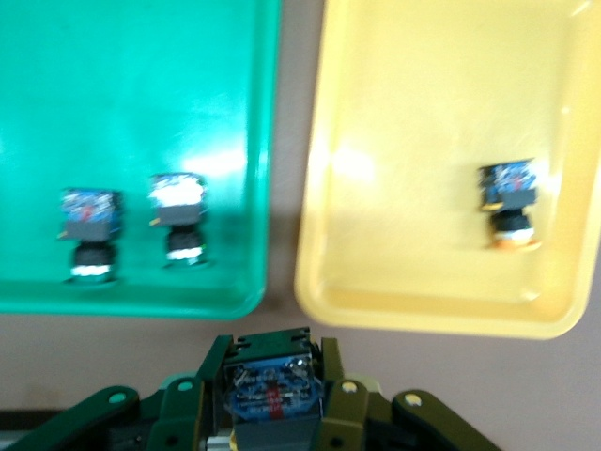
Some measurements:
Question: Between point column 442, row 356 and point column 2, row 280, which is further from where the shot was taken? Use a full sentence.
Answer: Comparing how far point column 2, row 280 and point column 442, row 356 are from the camera, the farther is point column 442, row 356.

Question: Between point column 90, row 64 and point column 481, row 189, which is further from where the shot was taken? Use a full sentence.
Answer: Comparing how far point column 481, row 189 and point column 90, row 64 are from the camera, the farther is point column 481, row 189.

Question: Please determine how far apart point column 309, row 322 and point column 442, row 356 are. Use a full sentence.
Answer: As the crow flies, point column 309, row 322 to point column 442, row 356 is 13.6 cm.

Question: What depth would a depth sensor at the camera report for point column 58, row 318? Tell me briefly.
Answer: Point column 58, row 318 sits 30.8 cm from the camera.

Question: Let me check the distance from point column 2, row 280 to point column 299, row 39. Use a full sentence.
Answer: The estimated distance from point column 299, row 39 to point column 2, row 280 is 31.7 cm.

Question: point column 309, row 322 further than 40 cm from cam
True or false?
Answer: False.

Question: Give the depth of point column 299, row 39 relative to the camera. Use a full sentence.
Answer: Measured from the camera, point column 299, row 39 is 30.1 cm away.

